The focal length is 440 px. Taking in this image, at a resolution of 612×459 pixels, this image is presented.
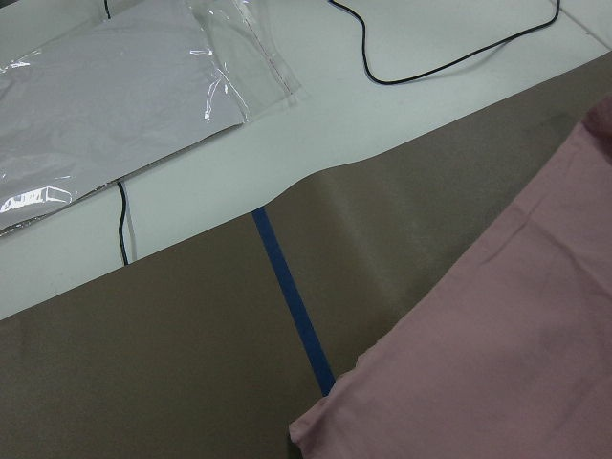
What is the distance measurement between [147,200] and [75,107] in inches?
7.69

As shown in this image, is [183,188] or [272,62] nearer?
[183,188]

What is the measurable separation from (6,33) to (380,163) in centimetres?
69.1

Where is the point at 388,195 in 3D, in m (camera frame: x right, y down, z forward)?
(0.059, -0.026, 0.317)

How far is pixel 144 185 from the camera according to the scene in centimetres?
50.5

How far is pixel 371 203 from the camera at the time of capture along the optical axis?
0.316 metres

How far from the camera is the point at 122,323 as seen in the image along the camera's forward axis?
0.308 metres

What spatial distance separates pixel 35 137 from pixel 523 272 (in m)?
0.580

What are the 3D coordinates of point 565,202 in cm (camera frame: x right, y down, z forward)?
(16.9, -2.0, 29.0)

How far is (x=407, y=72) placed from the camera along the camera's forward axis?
1.691 feet

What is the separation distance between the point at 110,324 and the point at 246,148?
261 millimetres

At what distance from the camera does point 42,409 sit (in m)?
0.288

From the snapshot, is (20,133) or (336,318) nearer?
(336,318)

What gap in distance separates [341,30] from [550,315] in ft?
1.475

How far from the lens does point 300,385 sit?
26.5cm

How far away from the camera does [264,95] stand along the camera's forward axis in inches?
21.21

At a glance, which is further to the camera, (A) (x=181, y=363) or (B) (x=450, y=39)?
(B) (x=450, y=39)

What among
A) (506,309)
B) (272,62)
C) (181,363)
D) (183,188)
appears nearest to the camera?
(506,309)

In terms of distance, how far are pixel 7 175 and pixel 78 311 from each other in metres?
0.329

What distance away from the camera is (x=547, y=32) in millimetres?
506

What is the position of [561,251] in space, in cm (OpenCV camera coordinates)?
(15.8, 1.2, 27.5)

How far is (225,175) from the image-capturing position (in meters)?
0.491

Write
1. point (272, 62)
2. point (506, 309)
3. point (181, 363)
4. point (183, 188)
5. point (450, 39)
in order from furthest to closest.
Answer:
point (272, 62)
point (450, 39)
point (183, 188)
point (181, 363)
point (506, 309)
